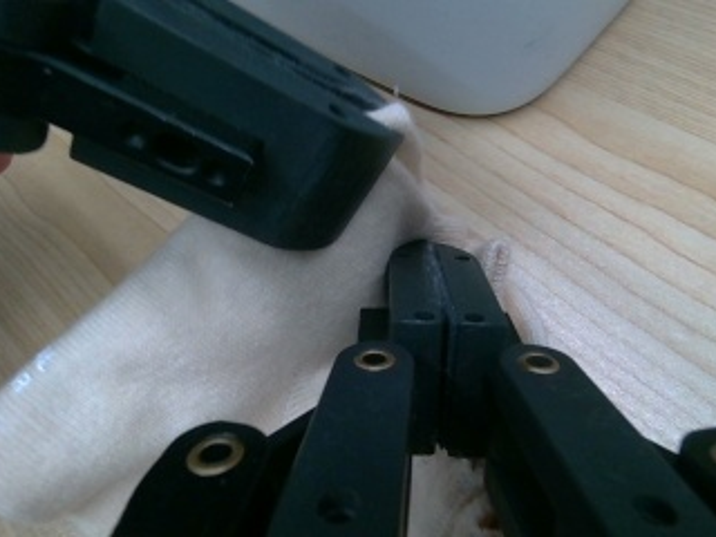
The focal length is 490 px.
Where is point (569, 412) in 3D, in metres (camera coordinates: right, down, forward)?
(0.025, 0.017, 0.056)

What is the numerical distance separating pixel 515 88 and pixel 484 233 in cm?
4.4

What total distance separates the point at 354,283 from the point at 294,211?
29mm

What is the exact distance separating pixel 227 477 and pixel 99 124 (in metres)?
0.043

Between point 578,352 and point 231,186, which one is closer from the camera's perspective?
point 231,186

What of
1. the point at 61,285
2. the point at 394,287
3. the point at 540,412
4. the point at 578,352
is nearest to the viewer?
the point at 540,412

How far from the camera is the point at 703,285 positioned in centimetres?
11.2

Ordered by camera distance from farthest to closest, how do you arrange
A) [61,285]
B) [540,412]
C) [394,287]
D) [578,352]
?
[61,285]
[578,352]
[394,287]
[540,412]

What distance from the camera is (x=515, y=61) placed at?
12.6 centimetres

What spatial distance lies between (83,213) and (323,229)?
0.113m

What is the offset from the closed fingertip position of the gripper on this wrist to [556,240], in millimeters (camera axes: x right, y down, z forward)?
(36, -14, 13)

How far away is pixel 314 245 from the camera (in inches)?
3.01

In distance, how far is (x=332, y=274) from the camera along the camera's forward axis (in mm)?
99

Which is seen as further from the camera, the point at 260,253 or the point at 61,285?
the point at 61,285

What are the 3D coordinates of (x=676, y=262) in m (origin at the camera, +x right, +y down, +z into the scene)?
(0.080, -0.001, 0.116)

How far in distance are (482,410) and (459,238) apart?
0.057 meters

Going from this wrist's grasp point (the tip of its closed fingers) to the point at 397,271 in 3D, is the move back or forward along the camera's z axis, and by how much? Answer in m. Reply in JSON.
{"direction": "back", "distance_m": 0.019}

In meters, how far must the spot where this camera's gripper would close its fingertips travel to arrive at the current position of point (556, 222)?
0.044

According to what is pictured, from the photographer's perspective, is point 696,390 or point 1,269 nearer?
point 696,390

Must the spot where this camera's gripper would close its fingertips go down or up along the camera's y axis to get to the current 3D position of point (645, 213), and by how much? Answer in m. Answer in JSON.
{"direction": "up", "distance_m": 0.021}

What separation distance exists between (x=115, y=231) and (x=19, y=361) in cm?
4.2

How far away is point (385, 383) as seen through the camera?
6.3 cm

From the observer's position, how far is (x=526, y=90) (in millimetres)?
139

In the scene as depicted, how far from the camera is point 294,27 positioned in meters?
0.166

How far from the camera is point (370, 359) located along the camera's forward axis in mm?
70

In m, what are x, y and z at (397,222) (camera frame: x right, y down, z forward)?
(0.008, -0.009, 0.093)

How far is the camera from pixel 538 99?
0.490ft
